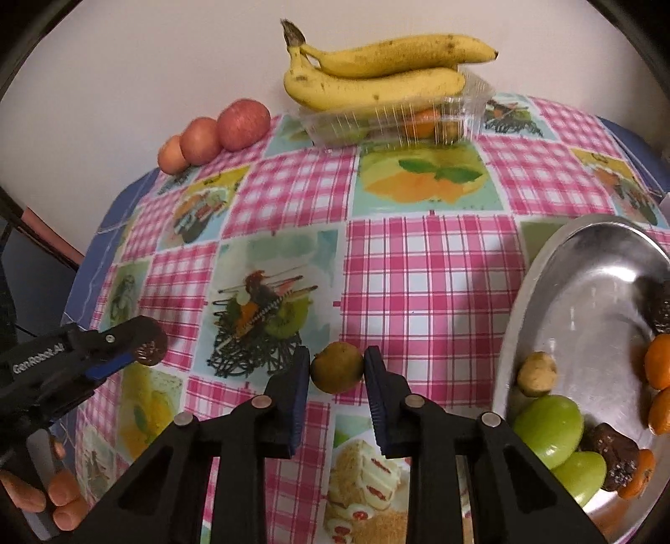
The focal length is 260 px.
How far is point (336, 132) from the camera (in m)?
0.209
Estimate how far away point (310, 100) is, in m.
0.180
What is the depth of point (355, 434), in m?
0.130
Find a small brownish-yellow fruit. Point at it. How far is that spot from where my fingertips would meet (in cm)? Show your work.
Where the fingertips would meet: at (335, 358), depth ~ 12.9 cm
Small brownish-yellow fruit: at (336, 369), depth ~ 12.0 cm
Ahead = object depth - fingertip depth = 12.0 - 12.9 = -0.9 cm
Right of the fingertips ~ 0.0 cm
Down from the fingertips ~ 0.3 cm
Distance = sqrt(ahead**2 + right**2 + down**2) = sqrt((-0.9)**2 + 0.0**2 + 0.3**2) = 0.9 cm
